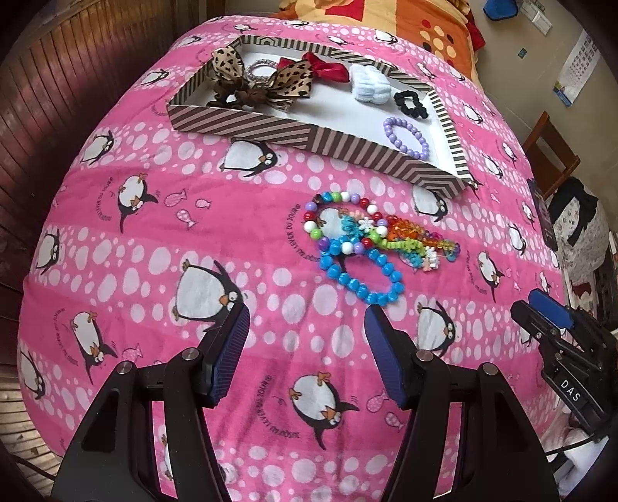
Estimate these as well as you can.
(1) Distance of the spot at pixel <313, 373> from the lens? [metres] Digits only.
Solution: 0.154
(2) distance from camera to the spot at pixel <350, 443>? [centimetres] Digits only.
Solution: 13.6
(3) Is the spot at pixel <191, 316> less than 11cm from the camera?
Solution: nope
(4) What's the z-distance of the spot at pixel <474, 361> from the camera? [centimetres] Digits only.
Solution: 17.7
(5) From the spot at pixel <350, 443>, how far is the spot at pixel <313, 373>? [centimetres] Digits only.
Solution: 6.8
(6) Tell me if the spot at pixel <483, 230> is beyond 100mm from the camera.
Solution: yep
